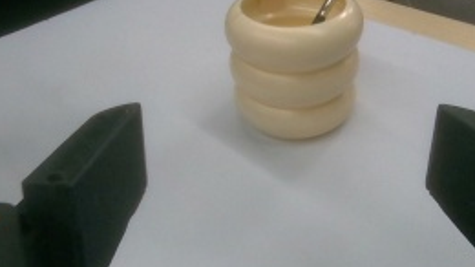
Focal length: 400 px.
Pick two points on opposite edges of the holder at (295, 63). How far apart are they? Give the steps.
Physical size ≈ 9.5 cm
Edges: (231, 60), (357, 60)
Apparent size = 357 − 231 = 126 px
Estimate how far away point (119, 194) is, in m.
0.080
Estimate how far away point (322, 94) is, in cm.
29.1
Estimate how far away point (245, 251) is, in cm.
25.0
